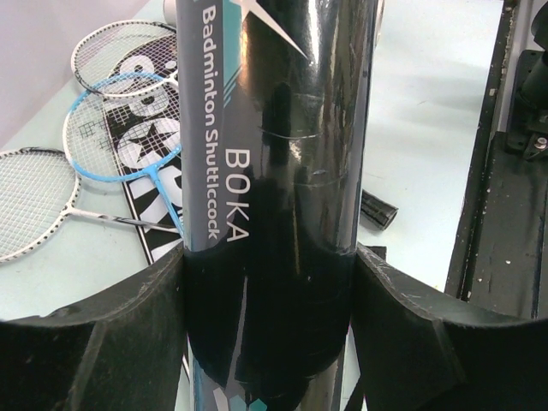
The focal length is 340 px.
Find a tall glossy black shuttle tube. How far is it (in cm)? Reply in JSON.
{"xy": [275, 72], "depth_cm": 8.7}
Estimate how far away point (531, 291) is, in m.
0.335
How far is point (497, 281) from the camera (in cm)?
34.5
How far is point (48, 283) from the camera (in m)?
0.413
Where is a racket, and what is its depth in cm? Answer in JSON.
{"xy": [101, 51], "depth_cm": 63.5}
